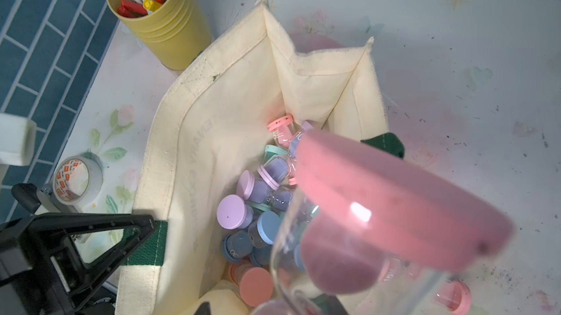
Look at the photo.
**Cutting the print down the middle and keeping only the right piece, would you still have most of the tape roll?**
no

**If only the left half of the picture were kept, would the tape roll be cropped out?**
no

